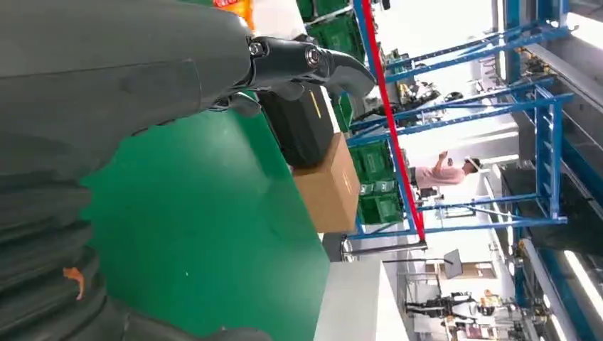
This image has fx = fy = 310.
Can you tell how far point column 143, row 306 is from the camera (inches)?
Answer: 14.5 inches
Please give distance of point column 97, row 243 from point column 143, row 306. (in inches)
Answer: 3.9 inches
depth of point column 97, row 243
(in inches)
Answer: 13.1 inches
